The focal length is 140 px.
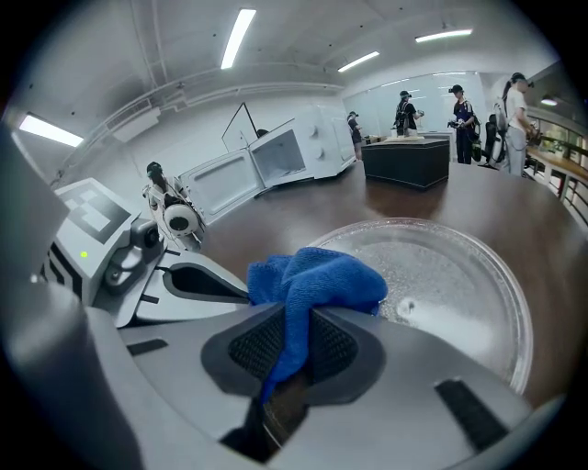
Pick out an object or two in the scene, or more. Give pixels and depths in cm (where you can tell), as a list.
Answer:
- plate (459,274)
- cloth (316,281): 10.0 cm

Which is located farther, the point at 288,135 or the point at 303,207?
the point at 288,135

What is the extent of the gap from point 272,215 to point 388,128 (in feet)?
17.545

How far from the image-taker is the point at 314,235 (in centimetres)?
23.3

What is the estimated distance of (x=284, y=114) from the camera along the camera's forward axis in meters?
3.214

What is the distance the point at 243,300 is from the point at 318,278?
0.079 meters

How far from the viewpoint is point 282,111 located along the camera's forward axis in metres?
3.167

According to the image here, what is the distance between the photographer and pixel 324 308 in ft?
0.296

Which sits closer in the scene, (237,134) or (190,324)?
(190,324)

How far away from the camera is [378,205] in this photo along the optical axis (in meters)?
0.240

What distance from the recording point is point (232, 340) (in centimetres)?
4.9

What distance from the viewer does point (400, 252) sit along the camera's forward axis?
0.430 ft

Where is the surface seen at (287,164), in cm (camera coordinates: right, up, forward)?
(-5.8, 45.3, 84.0)

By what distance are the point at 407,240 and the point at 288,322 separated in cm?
15.5

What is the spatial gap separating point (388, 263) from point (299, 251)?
0.094 meters

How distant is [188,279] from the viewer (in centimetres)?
11.3

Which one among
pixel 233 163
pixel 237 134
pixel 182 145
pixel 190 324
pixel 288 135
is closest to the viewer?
pixel 190 324

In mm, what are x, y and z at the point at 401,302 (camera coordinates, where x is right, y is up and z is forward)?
(89, -57, 93)
